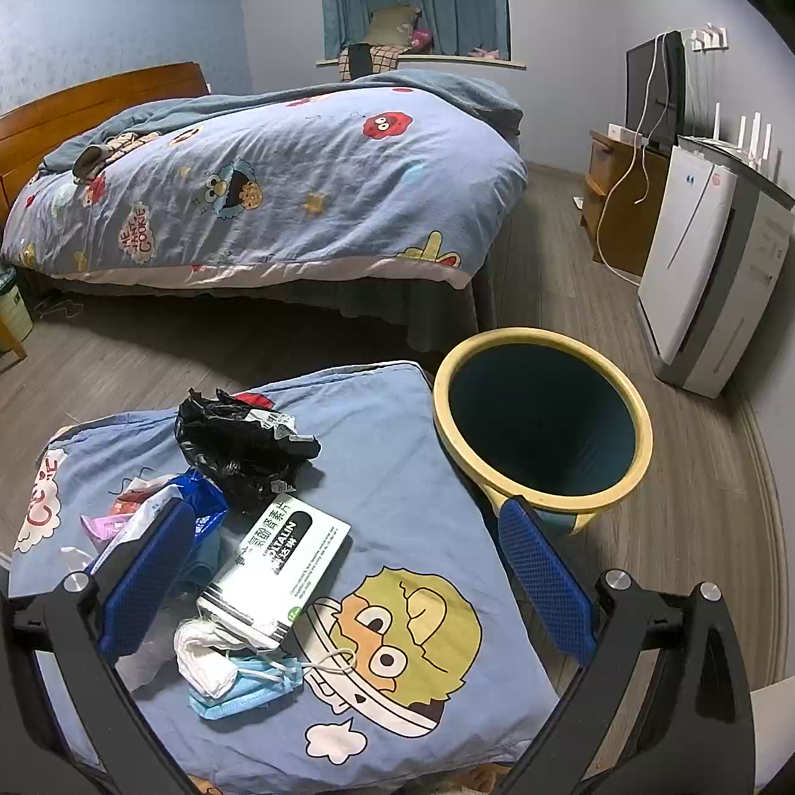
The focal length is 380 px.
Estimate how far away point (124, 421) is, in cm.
42.2
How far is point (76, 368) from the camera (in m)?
0.936
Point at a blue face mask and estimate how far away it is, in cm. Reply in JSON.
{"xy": [261, 683], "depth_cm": 20.8}
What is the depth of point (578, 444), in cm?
46.6
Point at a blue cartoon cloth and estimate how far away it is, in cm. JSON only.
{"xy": [390, 173], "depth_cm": 45.3}
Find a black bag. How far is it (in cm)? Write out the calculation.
Location: (251, 456)
Edge pixels: (183, 402), (294, 489)
Span in the image = sqrt((294 - 183)^2 + (489 - 402)^2) = 141 px
Actual span: about 13.4 cm
Distance from the camera = focal length * actual span / span in the image = 380 * 13.4 / 141 = 36.1 cm
